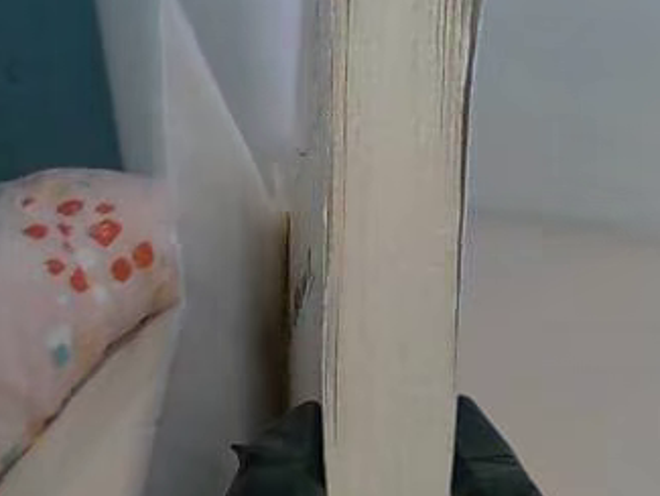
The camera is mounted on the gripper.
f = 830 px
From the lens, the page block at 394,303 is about 7.7 cm away.
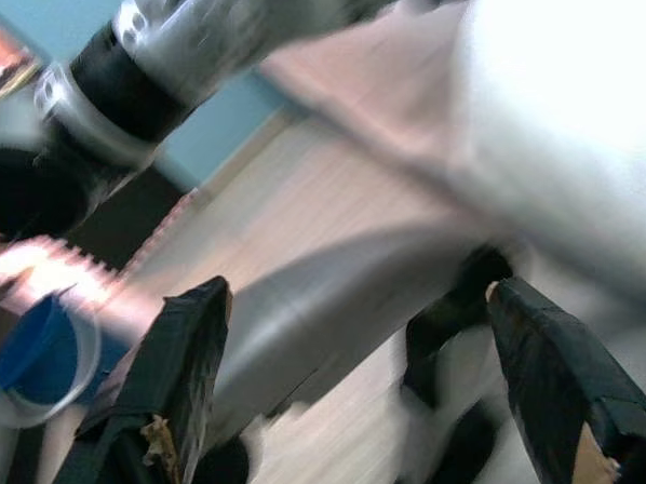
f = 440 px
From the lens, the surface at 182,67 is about 20.3 cm away.
